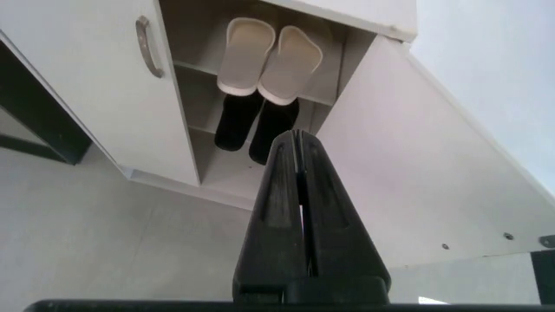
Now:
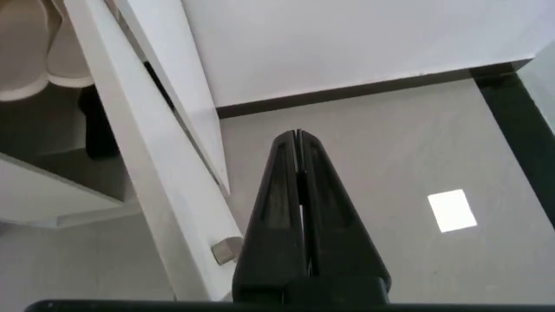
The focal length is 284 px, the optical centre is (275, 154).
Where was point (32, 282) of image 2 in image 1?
[96, 215]
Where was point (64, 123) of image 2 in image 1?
[203, 108]
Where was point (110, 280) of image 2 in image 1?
[156, 243]
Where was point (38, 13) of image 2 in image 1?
[266, 42]
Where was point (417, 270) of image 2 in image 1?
out of view
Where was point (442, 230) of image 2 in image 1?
out of view
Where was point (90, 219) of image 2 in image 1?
[161, 185]
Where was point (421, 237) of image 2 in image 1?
out of view
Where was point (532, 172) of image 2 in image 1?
out of view
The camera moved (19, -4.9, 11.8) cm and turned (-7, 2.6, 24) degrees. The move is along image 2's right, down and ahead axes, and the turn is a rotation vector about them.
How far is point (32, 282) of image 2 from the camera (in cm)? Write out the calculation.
Match in image 1: (96, 215)
Lens distortion: small
Corrected for the turn = (96, 215) rotated by (7, -2.6, -24) degrees = (118, 251)
Disparity in x = 118 − 32 = 86 px
Pixels from centre = 118 − 275 = -157 px
Depth = (focal length × move right − pixels from centre × move ahead) / disparity = (284 × 19 − (-157) × 11.8) / 86 = (5396 − (-1852.6)) / 86 = 7248.6 / 86 = 84.3 cm
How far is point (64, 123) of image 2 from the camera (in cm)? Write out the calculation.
Match in image 1: (203, 108)
Lens distortion: small
Corrected for the turn = (203, 108) rotated by (7, -2.6, -24) degrees = (167, 109)
Disparity in x = 167 − 64 = 103 px
Pixels from centre = 167 − 275 = -108 px
Depth = (focal length × move right − pixels from centre × move ahead) / disparity = (284 × 19 − (-108) × 11.8) / 103 = (5396 − (-1274.4)) / 103 = 6670.4 / 103 = 64.8 cm
